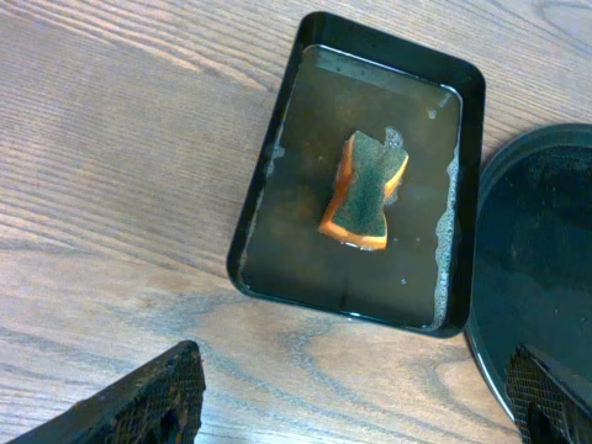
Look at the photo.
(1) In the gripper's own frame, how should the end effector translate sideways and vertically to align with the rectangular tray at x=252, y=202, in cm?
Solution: The gripper should go 8.1 centimetres to the left and 5.2 centimetres down.
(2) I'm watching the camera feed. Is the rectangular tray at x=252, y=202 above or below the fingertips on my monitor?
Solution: The rectangular tray at x=252, y=202 appears above the fingertips in the image.
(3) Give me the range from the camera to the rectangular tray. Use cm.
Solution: Looks like 31.5 centimetres.
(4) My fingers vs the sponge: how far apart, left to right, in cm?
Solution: 0.8 centimetres to the right, more or less.
